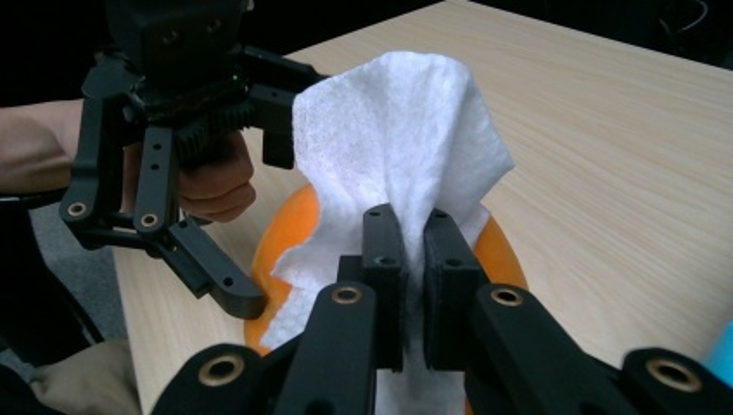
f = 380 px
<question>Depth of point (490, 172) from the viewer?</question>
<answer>4.4 inches</answer>
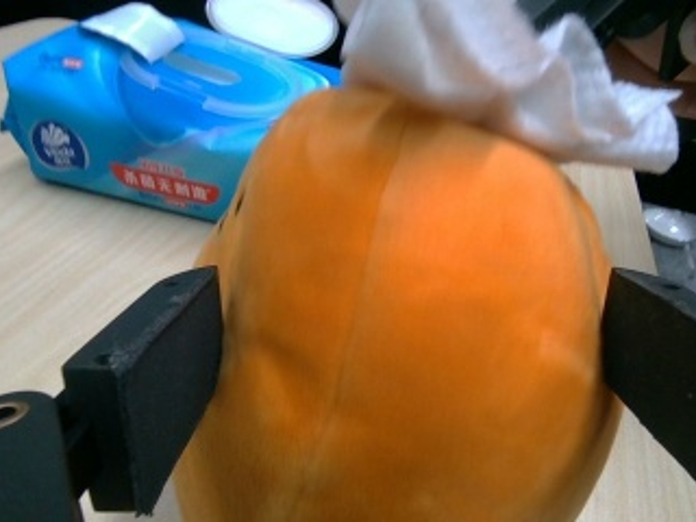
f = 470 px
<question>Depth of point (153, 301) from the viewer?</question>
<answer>3.1 inches</answer>
